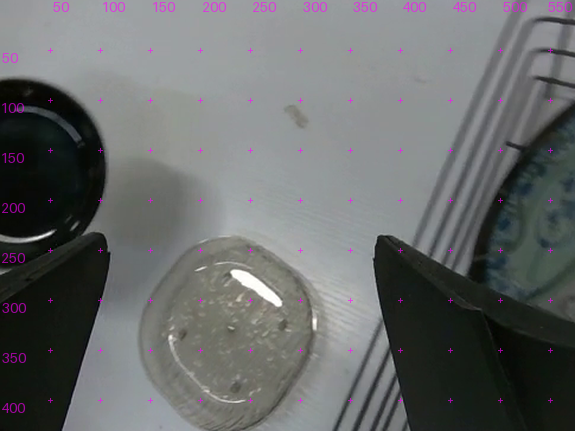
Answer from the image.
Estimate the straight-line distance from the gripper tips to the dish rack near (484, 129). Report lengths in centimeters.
30.7
